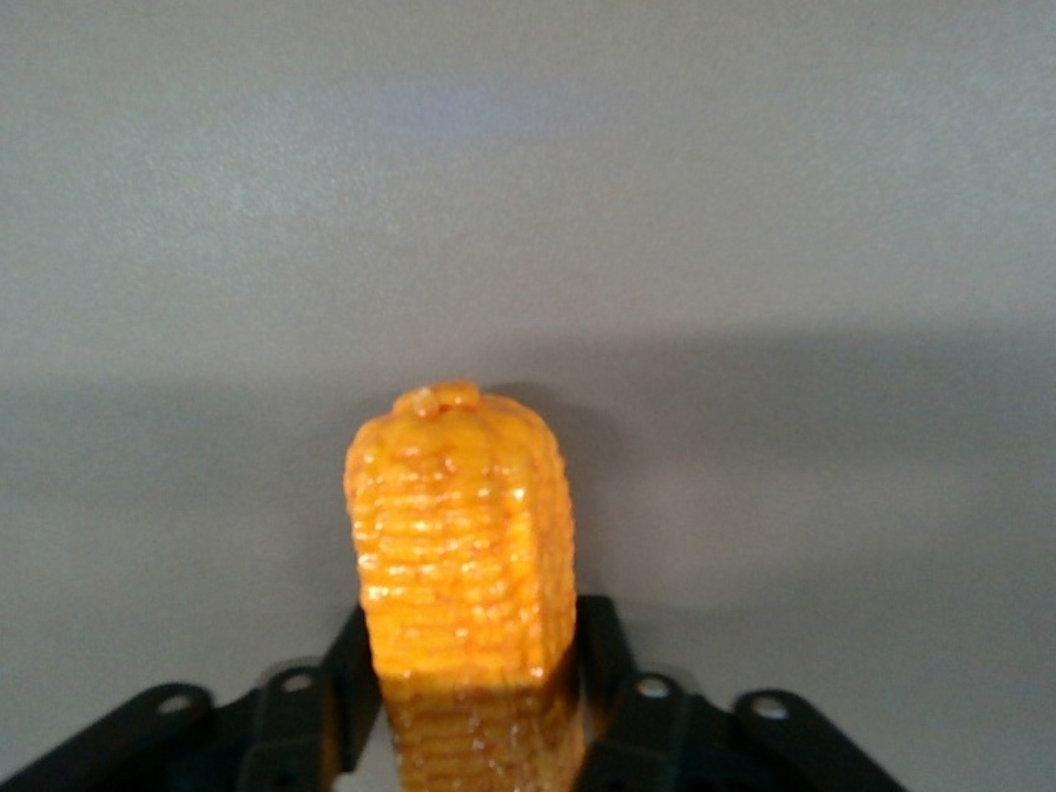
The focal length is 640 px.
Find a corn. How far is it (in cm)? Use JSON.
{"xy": [456, 487], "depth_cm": 10.9}
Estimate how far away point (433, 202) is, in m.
0.138
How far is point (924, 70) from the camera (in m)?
0.128
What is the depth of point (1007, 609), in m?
0.146
